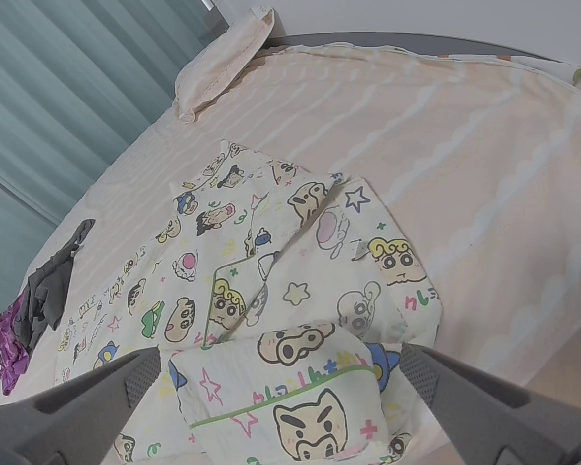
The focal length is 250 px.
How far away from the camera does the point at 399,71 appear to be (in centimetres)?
31.3

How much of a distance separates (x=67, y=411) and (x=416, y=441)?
0.595ft

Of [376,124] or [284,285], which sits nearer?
[284,285]

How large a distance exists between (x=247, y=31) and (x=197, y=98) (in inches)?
9.94

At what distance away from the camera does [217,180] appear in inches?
15.30

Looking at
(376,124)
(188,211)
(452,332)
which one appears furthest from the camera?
(188,211)

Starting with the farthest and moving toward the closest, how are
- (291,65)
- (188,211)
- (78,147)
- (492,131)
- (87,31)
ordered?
(78,147), (87,31), (291,65), (188,211), (492,131)

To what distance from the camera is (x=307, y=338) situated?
0.478 ft

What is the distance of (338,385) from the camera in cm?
11.9

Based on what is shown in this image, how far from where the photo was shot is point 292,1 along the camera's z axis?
18.55 inches

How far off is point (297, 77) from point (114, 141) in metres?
1.451

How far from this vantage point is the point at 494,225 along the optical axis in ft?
0.528

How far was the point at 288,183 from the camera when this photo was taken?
0.270 meters

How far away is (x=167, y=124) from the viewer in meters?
0.854

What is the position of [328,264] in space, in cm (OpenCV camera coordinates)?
(3.3, 2.8, 22.0)

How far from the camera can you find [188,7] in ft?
3.624

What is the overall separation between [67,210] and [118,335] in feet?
5.804

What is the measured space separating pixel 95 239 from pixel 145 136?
2.075 ft

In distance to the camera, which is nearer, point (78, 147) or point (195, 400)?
point (195, 400)

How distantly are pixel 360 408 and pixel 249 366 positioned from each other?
0.074 meters

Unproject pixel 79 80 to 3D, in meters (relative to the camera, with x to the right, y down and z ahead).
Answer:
(-1.213, -0.879, 1.038)

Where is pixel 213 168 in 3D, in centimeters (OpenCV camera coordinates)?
(-13.3, -11.1, 42.1)

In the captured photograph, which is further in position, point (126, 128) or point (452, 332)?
point (126, 128)
